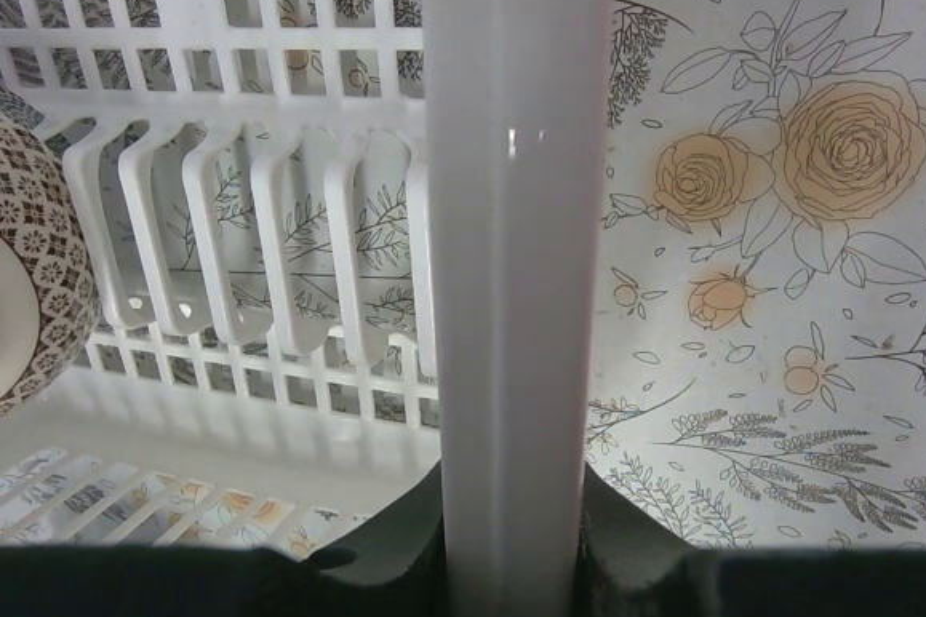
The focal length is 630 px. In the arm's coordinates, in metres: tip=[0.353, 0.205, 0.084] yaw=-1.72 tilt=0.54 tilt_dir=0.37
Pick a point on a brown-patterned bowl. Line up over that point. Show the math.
Brown-patterned bowl: pixel (48, 283)
Where the gripper would land: (583, 318)
Error right in the image ≈ -0.161 m
Error up in the image ≈ 0.019 m
Image right, in the arm's axes = (cos(yaw), sin(yaw)) = (cos(-1.72), sin(-1.72)) = (-0.149, -0.989)
Image up, in the arm's axes = (-sin(yaw), cos(yaw)) = (0.989, -0.149)
Move = error right × image right + error up × image up = -0.161 × (-0.149, -0.989) + 0.019 × (0.989, -0.149) = (0.043, 0.156) m
Target = tip + move = (0.353, 0.205) + (0.043, 0.156) = (0.396, 0.361) m
Distance to move = √(0.043² + 0.156²) = 0.162 m
Lined up before the move (within 0.02 m)? 0.162 ≥ 0.02, so no
